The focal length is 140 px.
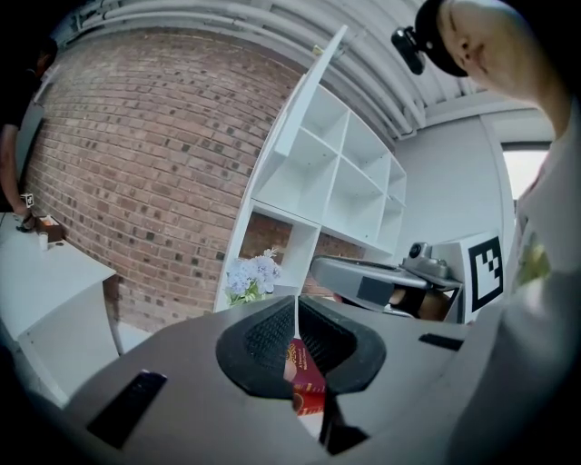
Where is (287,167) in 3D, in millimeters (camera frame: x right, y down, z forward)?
(-30, -326, 668)

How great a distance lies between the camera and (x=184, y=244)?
1.852 ft

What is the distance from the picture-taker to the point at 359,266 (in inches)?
4.35

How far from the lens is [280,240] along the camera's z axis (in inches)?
30.49

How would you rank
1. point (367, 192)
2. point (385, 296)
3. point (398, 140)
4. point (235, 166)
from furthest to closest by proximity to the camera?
point (398, 140), point (367, 192), point (235, 166), point (385, 296)

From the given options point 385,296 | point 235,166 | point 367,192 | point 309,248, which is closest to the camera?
point 385,296

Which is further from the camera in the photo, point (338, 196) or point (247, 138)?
point (338, 196)

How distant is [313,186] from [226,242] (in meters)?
0.51

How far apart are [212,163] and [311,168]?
1.666 feet

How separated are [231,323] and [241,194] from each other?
0.68 m

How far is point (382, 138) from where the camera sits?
45.78 inches

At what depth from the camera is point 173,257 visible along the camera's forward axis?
21.38 inches

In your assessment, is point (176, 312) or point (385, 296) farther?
point (176, 312)

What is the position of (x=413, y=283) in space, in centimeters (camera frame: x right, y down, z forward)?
(9.2, 4.1, 8.1)

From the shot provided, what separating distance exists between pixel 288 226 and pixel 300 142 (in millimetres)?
443

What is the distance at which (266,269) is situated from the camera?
0.30 meters

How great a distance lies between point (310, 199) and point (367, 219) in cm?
40.6

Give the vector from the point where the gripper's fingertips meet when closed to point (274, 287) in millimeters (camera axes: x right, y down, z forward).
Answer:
(-106, 250, 587)

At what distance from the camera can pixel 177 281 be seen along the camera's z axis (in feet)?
1.82

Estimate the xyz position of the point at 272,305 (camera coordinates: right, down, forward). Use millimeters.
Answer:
(-14, 53, 89)

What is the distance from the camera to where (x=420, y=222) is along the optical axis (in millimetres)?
912

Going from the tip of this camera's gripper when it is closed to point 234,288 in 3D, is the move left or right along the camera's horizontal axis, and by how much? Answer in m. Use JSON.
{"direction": "left", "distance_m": 0.119}

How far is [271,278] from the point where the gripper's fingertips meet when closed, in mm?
217

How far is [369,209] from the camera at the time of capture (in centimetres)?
76.7

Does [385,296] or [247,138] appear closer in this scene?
[385,296]

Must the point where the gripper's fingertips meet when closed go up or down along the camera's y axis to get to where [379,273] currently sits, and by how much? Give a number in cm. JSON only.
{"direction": "up", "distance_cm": 1.9}

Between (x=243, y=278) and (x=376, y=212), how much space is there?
30.72 inches
